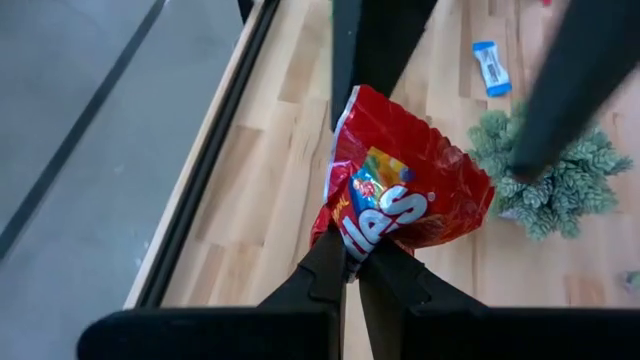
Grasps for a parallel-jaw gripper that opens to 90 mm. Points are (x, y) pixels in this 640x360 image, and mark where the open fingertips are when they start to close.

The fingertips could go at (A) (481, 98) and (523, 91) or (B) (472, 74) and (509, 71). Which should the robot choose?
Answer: B

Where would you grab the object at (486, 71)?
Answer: [[467, 70], [507, 66]]

